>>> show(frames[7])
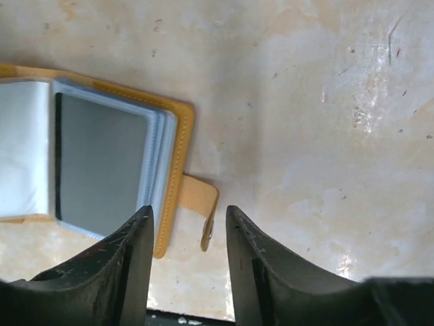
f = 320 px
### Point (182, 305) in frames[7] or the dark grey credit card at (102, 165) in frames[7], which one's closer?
the dark grey credit card at (102, 165) in frames[7]

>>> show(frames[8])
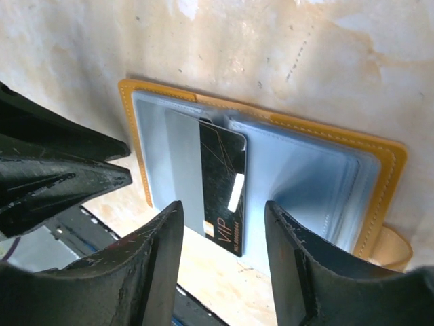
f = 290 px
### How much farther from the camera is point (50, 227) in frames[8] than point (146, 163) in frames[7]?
25.0 centimetres

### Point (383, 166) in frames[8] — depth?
11.3 centimetres

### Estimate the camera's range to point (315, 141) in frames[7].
16.8 centimetres

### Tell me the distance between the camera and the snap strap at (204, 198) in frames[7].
19.2 centimetres

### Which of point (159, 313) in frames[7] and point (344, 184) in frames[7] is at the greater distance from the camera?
point (159, 313) in frames[7]

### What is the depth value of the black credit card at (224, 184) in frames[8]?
16.0 centimetres

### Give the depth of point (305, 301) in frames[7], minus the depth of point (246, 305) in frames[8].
-18.8 centimetres

